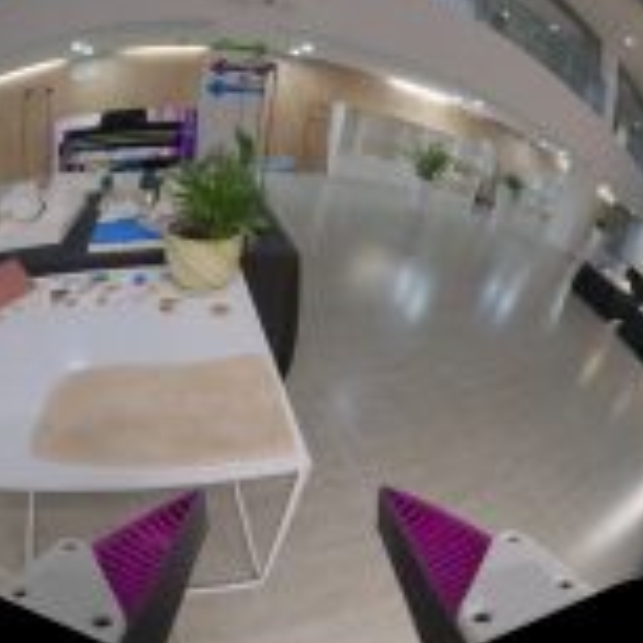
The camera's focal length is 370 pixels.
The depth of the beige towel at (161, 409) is fifty-one centimetres.
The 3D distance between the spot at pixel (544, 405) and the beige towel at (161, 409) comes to two hundred forty-two centimetres.
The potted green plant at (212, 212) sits sixty-nine centimetres from the camera.
